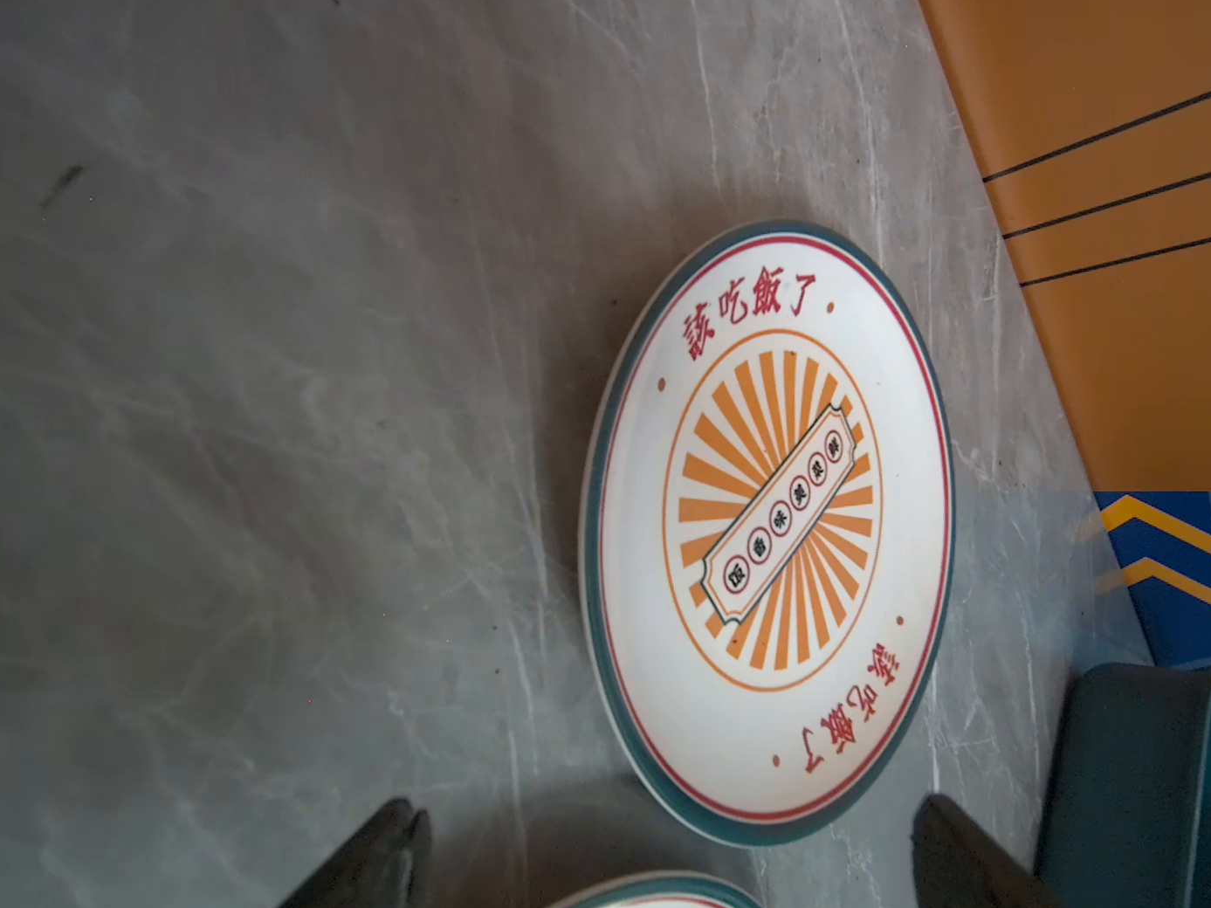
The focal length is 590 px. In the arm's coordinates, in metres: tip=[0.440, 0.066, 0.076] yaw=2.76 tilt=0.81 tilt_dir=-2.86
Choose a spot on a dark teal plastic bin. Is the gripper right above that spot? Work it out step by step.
Dark teal plastic bin: at (1153, 846)
Going straight down, the gripper lands at: (498, 722)
Offset right in the image: about 0.342 m
Offset up in the image: about -0.126 m
Image right, in the arm's axes = (cos(yaw), sin(yaw)) = (cos(2.76), sin(2.76)) = (-0.928, 0.372)
Image up, in the arm's axes = (-sin(yaw), cos(yaw)) = (-0.372, -0.928)
Move = offset right * image right + offset up * image up = 0.342 * (-0.928, 0.372) + (-0.126) * (-0.372, -0.928) = (-0.271, 0.244) m
Target = tip + move = (0.440, 0.066) + (-0.271, 0.244) = (0.169, 0.310) m
Length of the move = sqrt((-0.271)^2 + 0.244^2) = 0.365 m
Lined up (within 0.02 m)? 0.365 >= 0.02, so no
